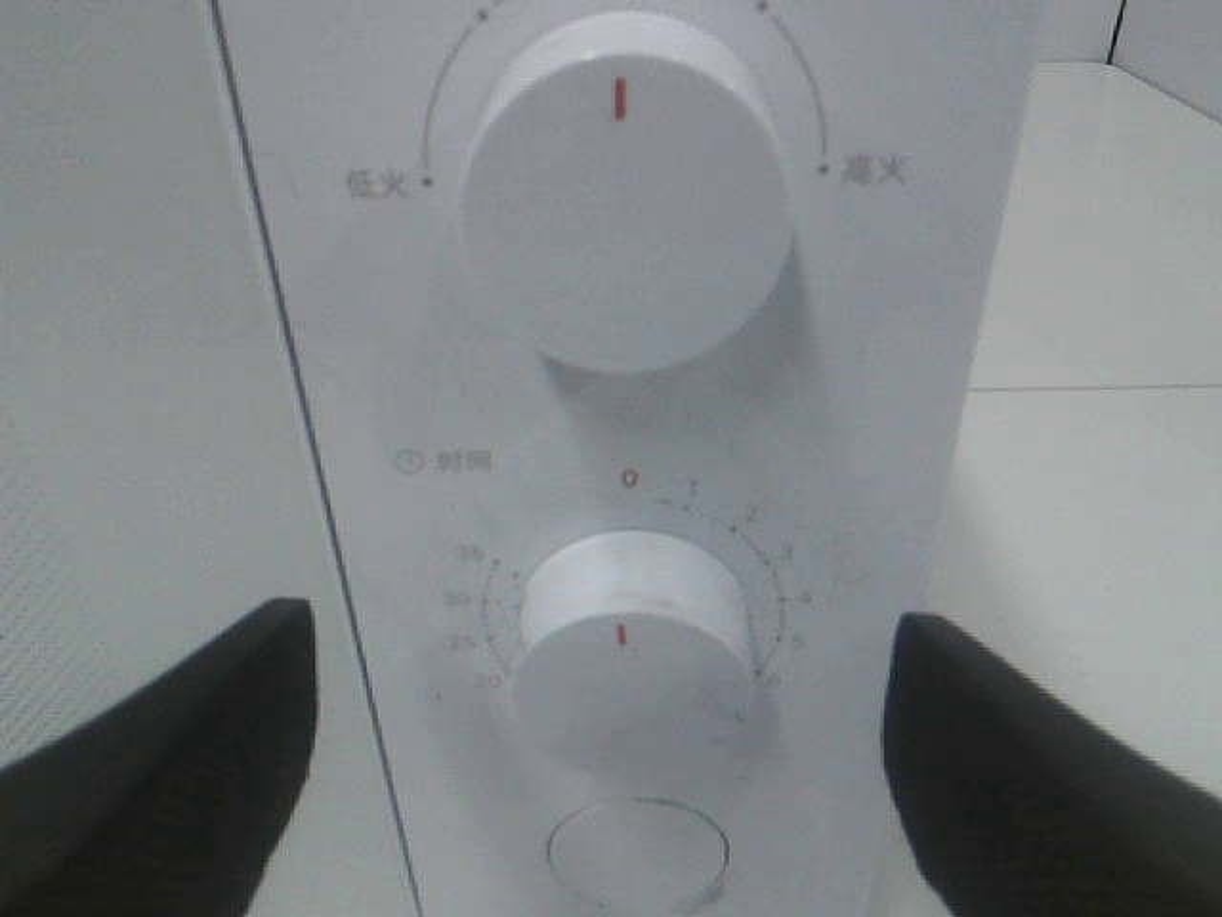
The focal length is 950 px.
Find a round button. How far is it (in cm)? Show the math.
Pixel: (638, 856)
Edge pixels: (548, 857), (728, 857)
Size in the image = 728 − 548 = 180 px
True size ≈ 3.5 cm
Depth = focal length × true size ÷ size in the image = 950 × 3.5 ÷ 180 = 18.5 cm
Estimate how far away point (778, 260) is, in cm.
10.6
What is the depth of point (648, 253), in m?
0.106
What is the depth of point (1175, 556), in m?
0.325
